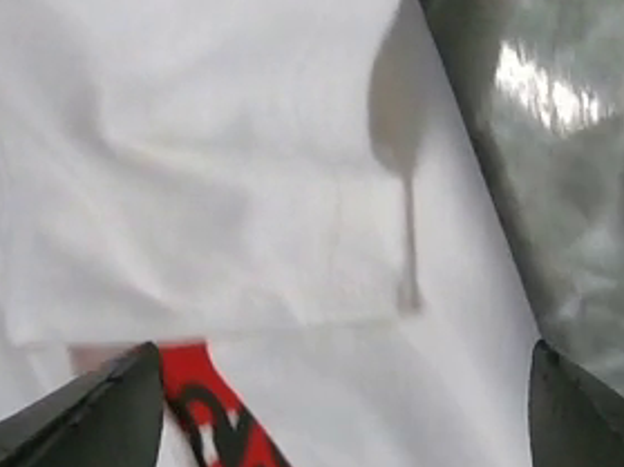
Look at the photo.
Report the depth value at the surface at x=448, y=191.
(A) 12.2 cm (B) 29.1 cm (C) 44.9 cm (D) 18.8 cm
(D) 18.8 cm
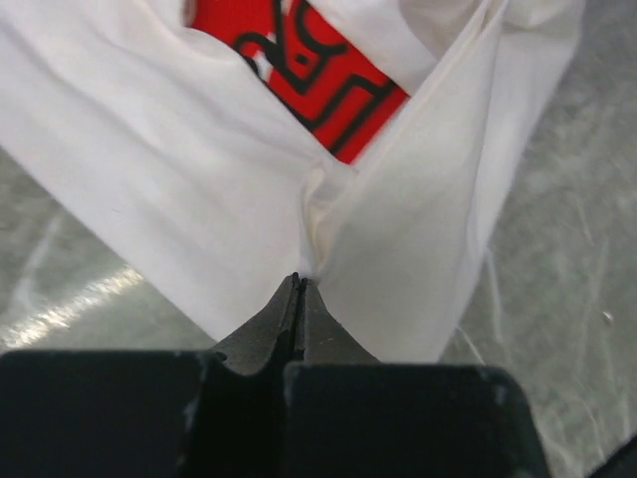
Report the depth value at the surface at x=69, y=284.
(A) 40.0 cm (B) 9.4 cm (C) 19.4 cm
(C) 19.4 cm
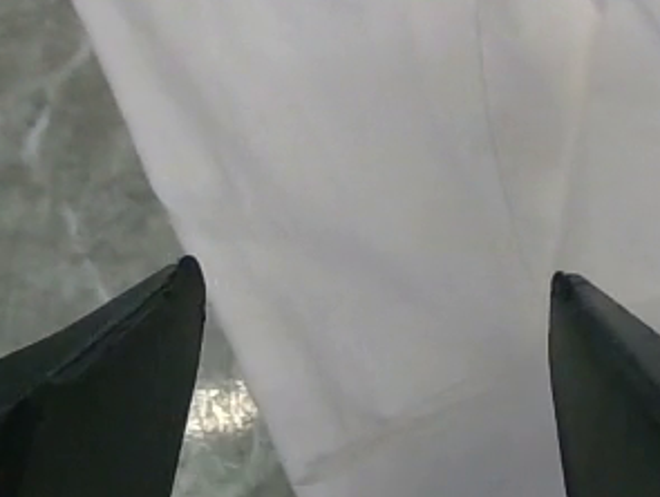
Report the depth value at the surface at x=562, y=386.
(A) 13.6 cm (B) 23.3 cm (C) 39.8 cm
(A) 13.6 cm
